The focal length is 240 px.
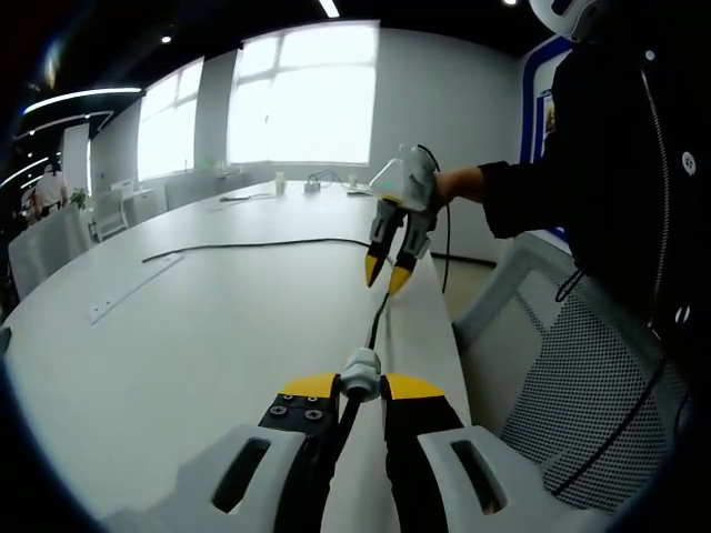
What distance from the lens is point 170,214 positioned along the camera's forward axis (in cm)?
83.7

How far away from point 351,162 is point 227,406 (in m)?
2.414

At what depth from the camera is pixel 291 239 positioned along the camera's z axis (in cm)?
59.2

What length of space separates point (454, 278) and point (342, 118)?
198.1 centimetres

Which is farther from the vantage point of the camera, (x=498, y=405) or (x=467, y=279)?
(x=467, y=279)

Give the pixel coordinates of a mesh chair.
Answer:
(577, 366)

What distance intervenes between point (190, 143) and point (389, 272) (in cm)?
353.0

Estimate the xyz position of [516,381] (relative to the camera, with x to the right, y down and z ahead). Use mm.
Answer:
(161, 115, 181)

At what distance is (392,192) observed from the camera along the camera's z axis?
26.3cm

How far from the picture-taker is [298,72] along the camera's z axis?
1867mm

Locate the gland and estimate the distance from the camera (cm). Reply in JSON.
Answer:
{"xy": [359, 373], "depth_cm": 11.2}

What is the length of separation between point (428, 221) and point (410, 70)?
2383 millimetres

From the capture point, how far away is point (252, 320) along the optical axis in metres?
0.299

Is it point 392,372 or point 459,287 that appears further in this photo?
point 459,287

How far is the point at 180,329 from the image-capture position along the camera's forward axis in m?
0.255

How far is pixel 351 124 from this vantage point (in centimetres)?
207.8

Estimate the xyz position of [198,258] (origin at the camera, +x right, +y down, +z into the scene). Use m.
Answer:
(-0.376, -0.026, 0.457)

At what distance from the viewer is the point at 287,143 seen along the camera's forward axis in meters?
2.256

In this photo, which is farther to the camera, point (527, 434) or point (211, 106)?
point (211, 106)
